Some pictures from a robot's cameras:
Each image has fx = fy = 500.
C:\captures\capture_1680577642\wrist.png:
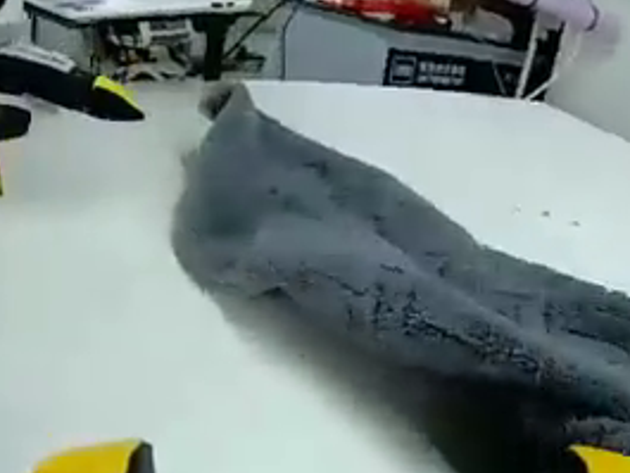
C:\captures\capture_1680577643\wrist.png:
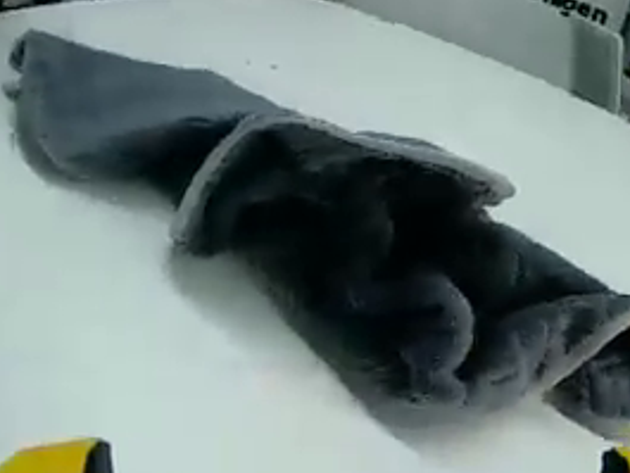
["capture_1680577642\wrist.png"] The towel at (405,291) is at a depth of 21.5 centimetres.
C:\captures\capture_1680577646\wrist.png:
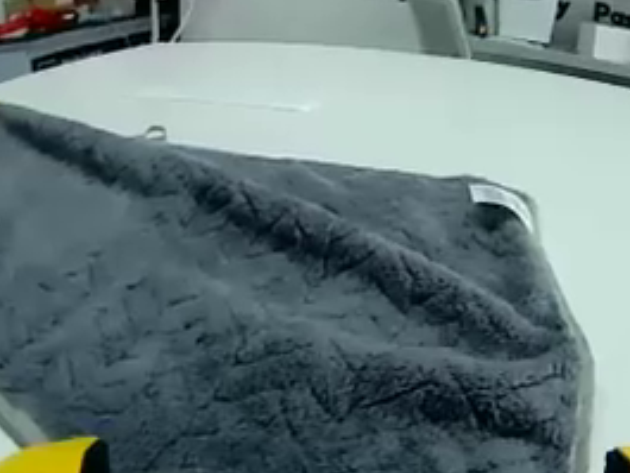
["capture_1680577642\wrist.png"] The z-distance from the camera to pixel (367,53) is 224.0 centimetres.
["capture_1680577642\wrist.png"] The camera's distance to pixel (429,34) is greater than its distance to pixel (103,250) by 181.1 centimetres.
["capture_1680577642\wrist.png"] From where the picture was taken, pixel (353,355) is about 26.3 centimetres away.
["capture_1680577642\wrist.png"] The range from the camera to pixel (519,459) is 18.8 centimetres.
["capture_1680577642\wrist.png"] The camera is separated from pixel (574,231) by 44.4 centimetres.
